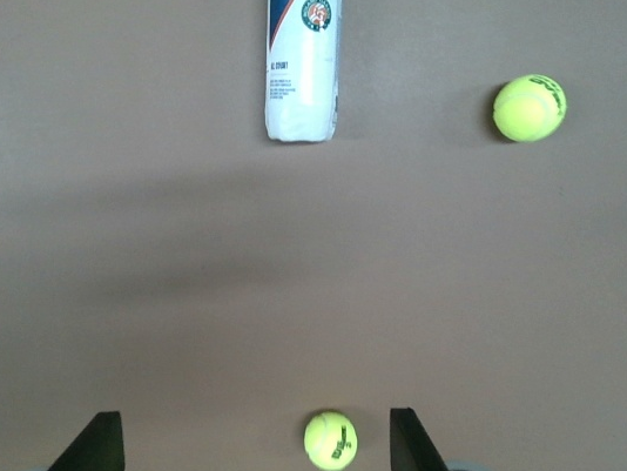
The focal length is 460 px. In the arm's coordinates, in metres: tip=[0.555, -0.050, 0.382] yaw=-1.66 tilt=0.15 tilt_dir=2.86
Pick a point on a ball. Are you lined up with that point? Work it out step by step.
Ball: pixel (531, 105)
Going straight down, the gripper lands at: (283, 217)
Offset right in the image: about 0.247 m
Offset up in the image: about 0.121 m
Image right, in the arm's axes = (cos(yaw), sin(yaw)) = (cos(-1.66), sin(-1.66)) = (-0.089, -0.996)
Image up, in the arm's axes = (-sin(yaw), cos(yaw)) = (0.996, -0.089)
Move = offset right * image right + offset up * image up = 0.247 * (-0.089, -0.996) + 0.121 * (0.996, -0.089) = (0.099, -0.257) m
New position = tip + move = (0.555, -0.050) + (0.099, -0.257) = (0.654, -0.307) m
Length of the move = sqrt(0.099^2 + (-0.257)^2) = 0.275 m
Lined up (within 0.02 m)? 0.275 >= 0.02, so no
